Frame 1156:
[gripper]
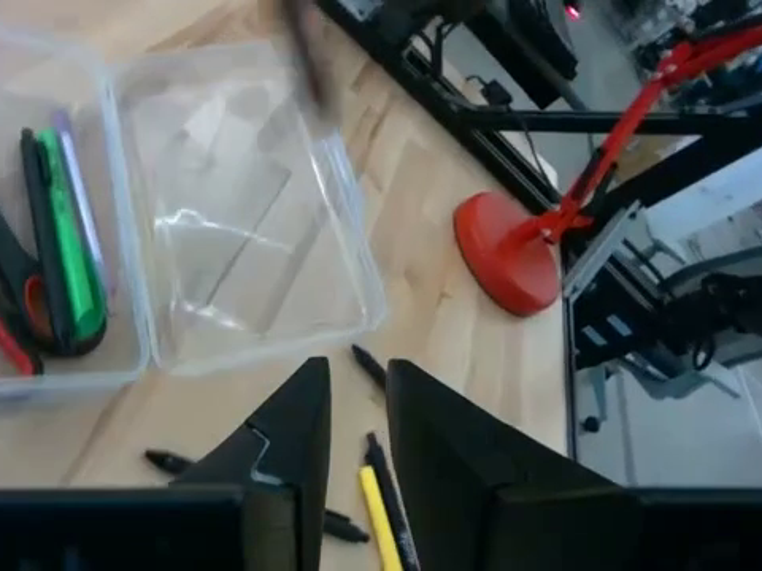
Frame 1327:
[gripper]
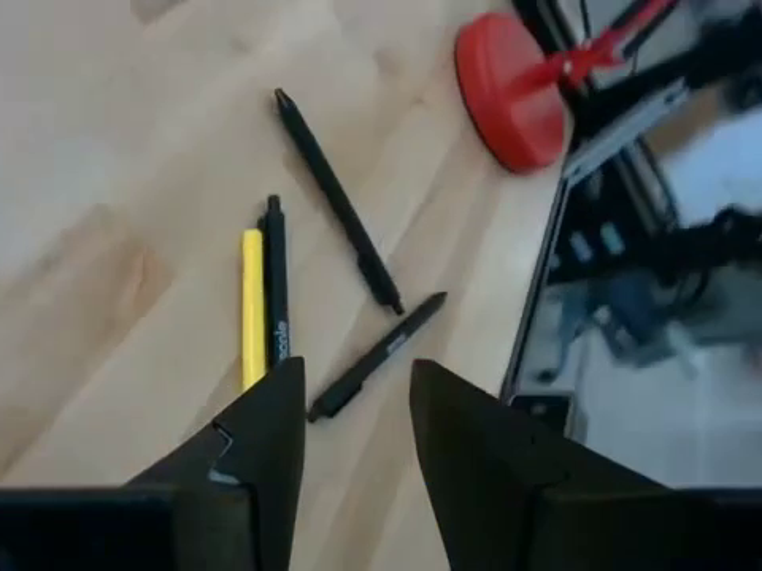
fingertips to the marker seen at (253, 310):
128mm
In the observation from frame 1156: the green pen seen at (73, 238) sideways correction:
141mm left
